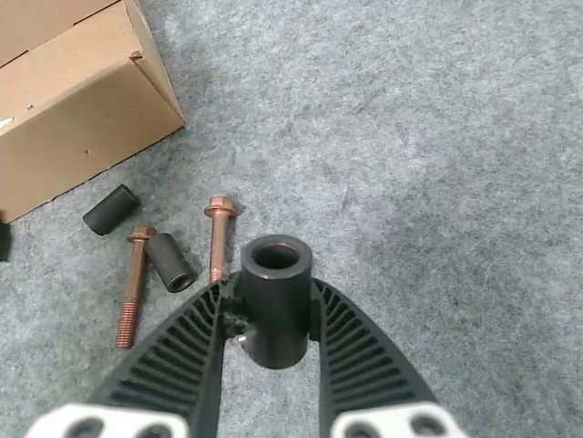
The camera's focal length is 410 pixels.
| viewer distance to the box at (x=74, y=101) (m) | 0.247 |
| which nearer point (x=261, y=99) vs the upright black sleeve at (x=275, y=275) | upright black sleeve at (x=275, y=275) |
| range to point (x=424, y=286) (m) | 0.215 |
